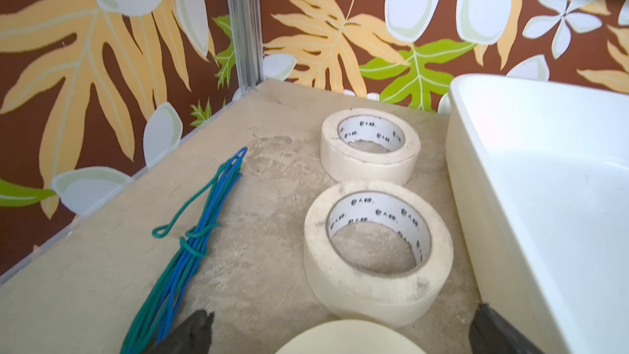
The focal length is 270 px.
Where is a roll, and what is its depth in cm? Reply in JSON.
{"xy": [359, 123], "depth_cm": 35.1}
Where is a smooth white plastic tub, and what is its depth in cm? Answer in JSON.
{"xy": [594, 177], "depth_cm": 34.7}
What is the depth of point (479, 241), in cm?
19.9
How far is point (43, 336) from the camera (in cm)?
16.4
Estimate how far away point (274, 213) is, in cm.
25.6
